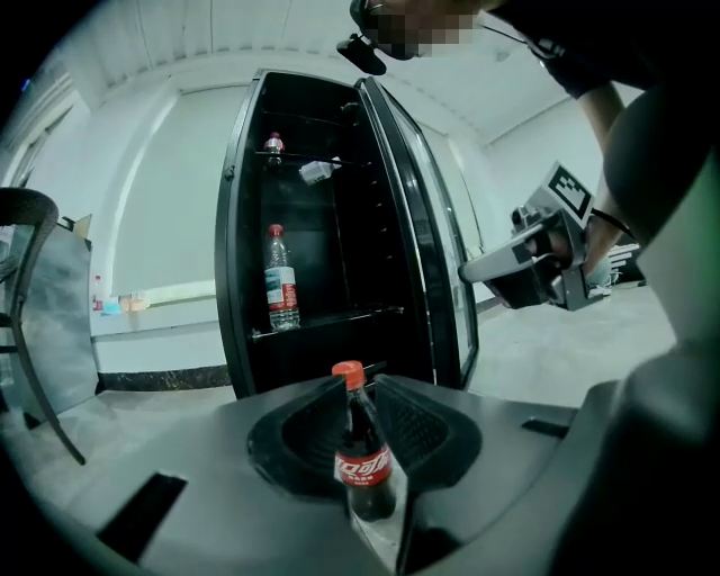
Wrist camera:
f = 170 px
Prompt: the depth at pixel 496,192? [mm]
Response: 1901 mm

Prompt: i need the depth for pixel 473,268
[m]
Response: 0.166 m

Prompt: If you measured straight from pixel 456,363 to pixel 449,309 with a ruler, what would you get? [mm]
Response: 107 mm

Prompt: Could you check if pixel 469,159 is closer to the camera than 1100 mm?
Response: nope

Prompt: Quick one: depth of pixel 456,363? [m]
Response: 0.285 m

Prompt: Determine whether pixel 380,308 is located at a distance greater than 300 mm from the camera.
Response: yep

